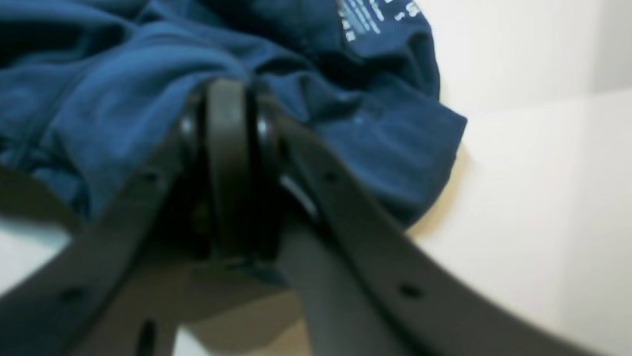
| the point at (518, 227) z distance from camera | 284 millimeters |
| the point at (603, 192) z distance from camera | 299 millimeters |
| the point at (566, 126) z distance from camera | 302 millimeters |
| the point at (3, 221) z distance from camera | 216 millimeters |
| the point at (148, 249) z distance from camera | 67 millimeters |
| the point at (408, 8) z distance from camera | 260 millimeters |
